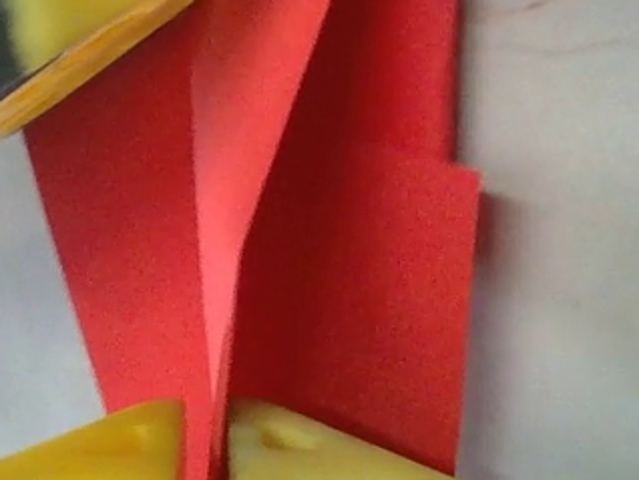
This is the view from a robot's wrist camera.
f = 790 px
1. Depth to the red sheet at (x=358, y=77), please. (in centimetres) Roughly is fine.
9 cm
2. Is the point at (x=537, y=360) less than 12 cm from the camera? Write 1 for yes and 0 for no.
1
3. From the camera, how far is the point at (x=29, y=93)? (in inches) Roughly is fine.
3 in
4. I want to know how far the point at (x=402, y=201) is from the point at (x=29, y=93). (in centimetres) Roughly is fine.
5 cm
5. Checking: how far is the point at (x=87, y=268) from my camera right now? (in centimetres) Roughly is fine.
15 cm
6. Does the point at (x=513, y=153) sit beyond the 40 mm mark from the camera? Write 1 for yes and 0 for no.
1
